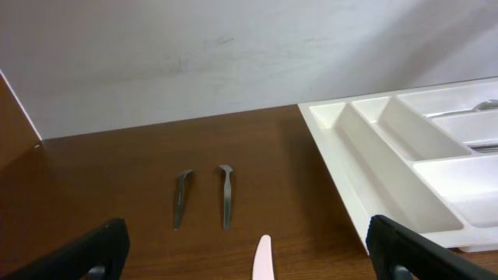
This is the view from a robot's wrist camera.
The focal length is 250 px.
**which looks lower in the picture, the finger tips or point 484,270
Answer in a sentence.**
In the picture, point 484,270 appears lower than the finger tips.

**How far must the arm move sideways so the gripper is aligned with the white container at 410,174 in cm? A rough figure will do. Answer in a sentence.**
With respect to the gripper tips, the lateral displacement of the white container at 410,174 is 19 cm to the right.

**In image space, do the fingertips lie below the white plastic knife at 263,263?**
No.

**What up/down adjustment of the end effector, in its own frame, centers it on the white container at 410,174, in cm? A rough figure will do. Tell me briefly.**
You'd move 9 cm down.

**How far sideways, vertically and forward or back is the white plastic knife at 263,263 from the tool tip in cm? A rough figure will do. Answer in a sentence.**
Getting the fingertips onto the white plastic knife at 263,263 requires moving 1 cm to the right, 16 cm down and 11 cm forward.

